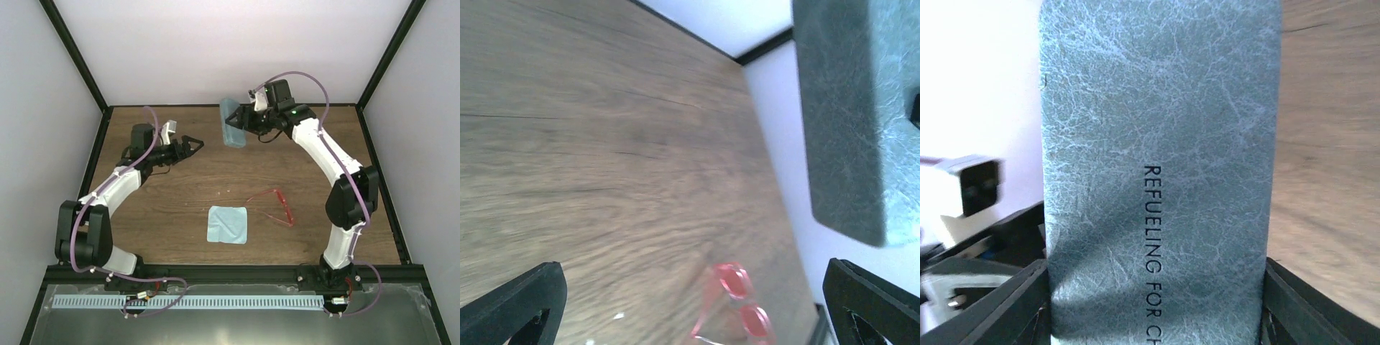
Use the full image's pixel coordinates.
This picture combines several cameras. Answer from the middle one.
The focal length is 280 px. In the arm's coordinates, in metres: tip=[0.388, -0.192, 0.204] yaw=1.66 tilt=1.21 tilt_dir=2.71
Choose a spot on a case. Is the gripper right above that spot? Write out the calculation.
Case: pixel (852, 107)
Where the gripper would land: (482, 307)
Gap right in the picture ≈ 0.057 m
Gap up in the picture ≈ 0.082 m
Picture right, in the arm's axes = (cos(yaw), sin(yaw)) = (cos(1.66), sin(1.66)) = (-0.089, 0.996)
Picture up, in the arm's axes = (-sin(yaw), cos(yaw)) = (-0.996, -0.089)
Move = gap right × picture right + gap up × picture up = 0.057 × (-0.089, 0.996) + 0.082 × (-0.996, -0.089) = (-0.087, 0.049) m
Target = tip + move = (0.388, -0.192) + (-0.087, 0.049) = (0.301, -0.143) m
Distance to move = √((-0.087)² + 0.049²) = 0.100 m
Lined up (within 0.02 m)? 0.100 ≥ 0.02, so no
